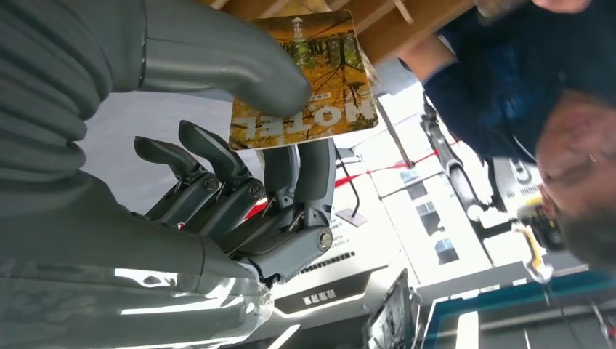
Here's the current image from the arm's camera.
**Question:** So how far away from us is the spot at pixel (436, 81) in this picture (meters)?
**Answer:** 0.618 m

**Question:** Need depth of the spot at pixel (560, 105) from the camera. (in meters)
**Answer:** 0.498 m

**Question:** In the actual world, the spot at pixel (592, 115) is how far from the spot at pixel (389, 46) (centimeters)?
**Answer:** 44.6 cm

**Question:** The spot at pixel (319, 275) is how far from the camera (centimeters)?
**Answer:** 501.6 cm

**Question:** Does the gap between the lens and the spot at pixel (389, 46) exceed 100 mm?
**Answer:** Yes

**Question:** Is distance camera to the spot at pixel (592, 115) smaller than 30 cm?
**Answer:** No

